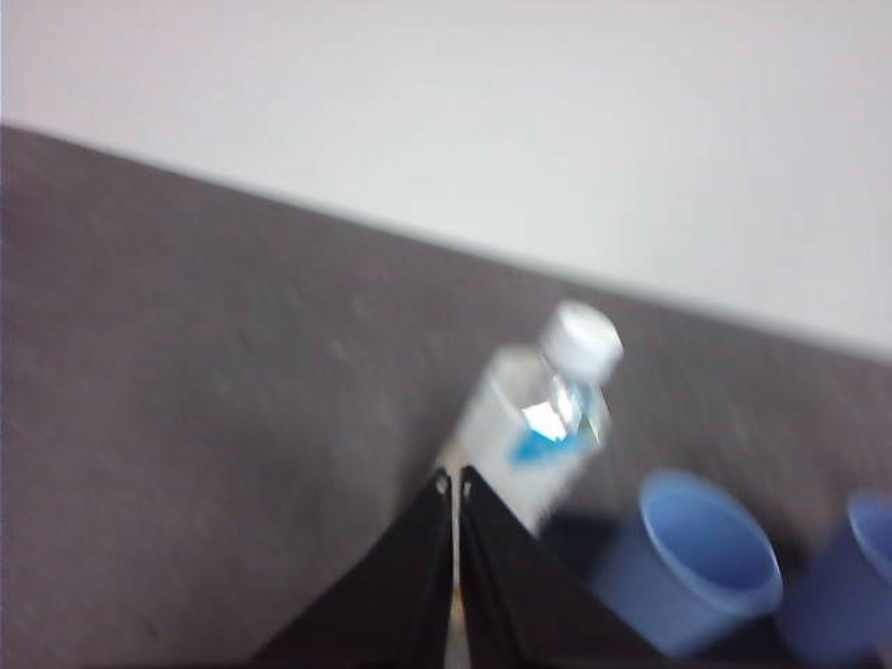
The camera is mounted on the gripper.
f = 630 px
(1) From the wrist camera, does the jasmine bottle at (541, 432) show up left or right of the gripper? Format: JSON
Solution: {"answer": "right"}
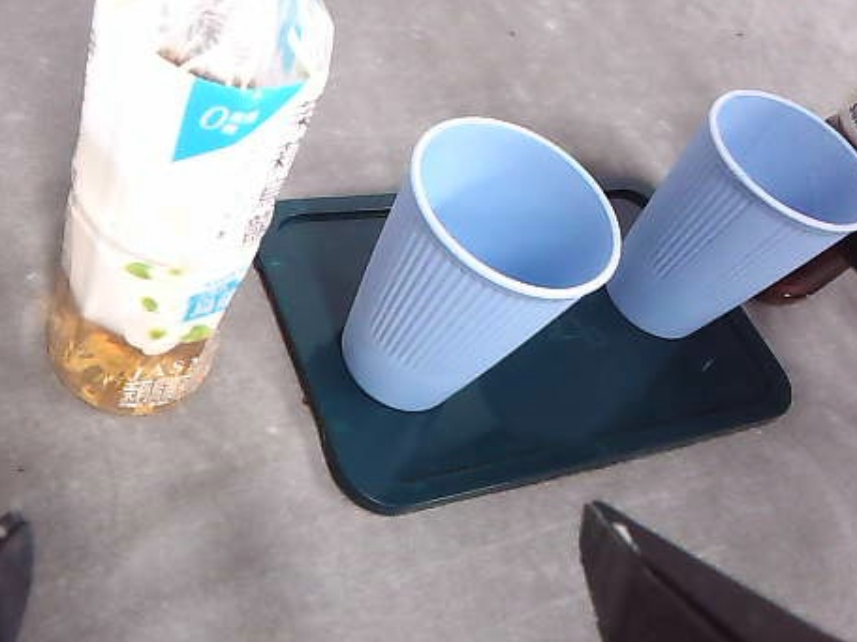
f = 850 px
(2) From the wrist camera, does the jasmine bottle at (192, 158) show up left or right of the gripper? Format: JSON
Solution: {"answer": "left"}
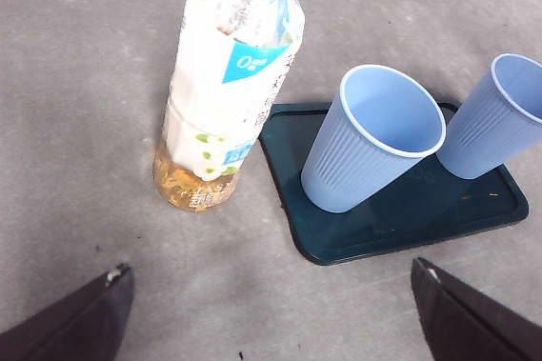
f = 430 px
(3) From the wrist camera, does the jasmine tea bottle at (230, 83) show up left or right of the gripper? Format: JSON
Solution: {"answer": "left"}
